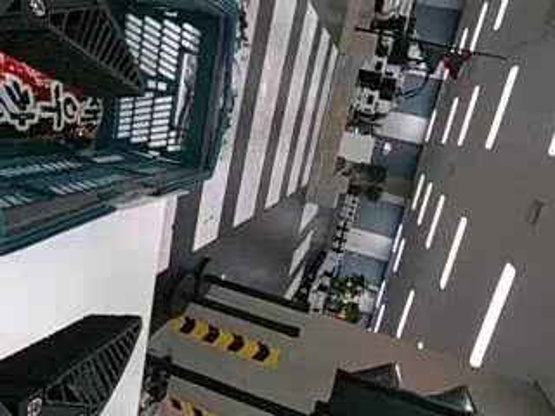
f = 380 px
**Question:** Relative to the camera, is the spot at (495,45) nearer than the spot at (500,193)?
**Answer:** no

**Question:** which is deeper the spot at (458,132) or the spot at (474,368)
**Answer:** the spot at (458,132)

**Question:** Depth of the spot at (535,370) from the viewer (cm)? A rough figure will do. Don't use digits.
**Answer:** two hundred ninety centimetres

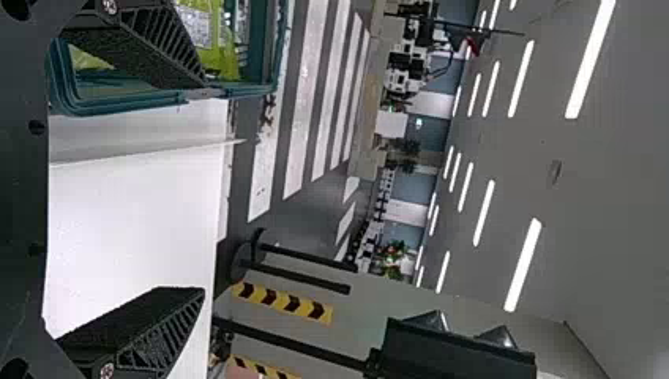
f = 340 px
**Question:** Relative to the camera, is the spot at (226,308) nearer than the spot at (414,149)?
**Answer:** yes

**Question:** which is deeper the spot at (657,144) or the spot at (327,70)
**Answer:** the spot at (327,70)

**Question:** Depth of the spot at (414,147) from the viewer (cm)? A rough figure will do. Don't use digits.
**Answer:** one thousand four hundred forty-nine centimetres

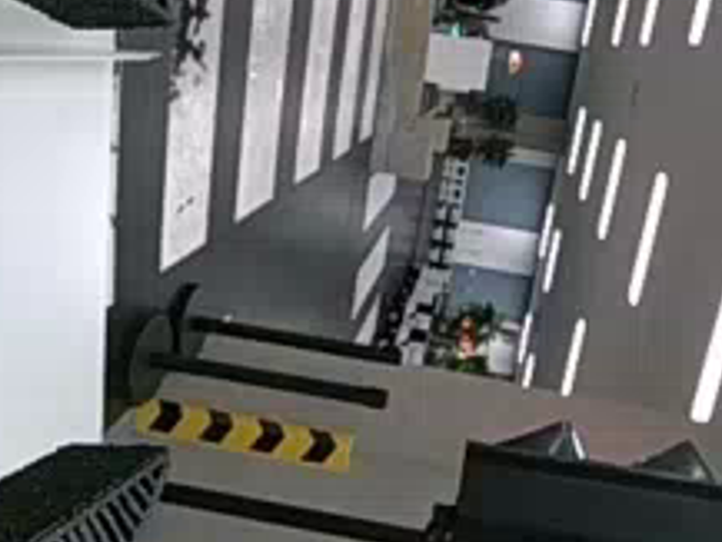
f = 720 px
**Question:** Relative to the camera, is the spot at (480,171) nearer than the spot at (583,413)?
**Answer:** no

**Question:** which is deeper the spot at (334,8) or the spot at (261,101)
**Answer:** the spot at (334,8)

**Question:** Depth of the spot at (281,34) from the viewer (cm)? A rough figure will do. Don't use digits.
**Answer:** three hundred fifty-two centimetres

